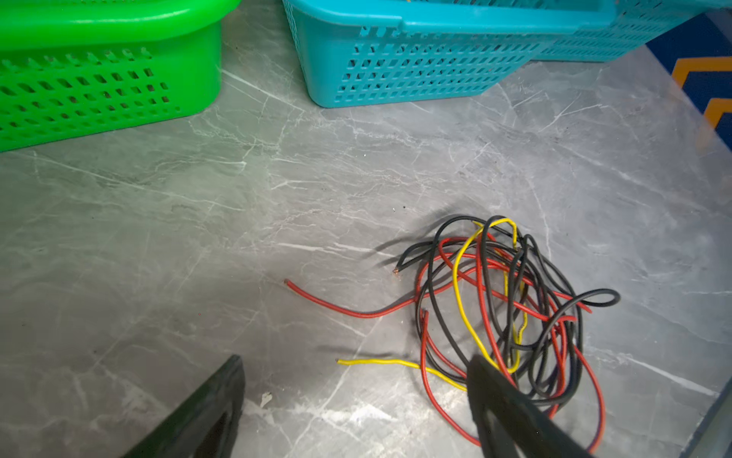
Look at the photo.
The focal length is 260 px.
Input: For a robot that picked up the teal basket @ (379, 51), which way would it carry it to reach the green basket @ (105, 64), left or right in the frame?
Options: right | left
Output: left
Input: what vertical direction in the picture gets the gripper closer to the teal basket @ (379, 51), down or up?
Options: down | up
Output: up
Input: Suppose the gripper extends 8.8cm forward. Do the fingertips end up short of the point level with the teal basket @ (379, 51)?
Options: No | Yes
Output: Yes
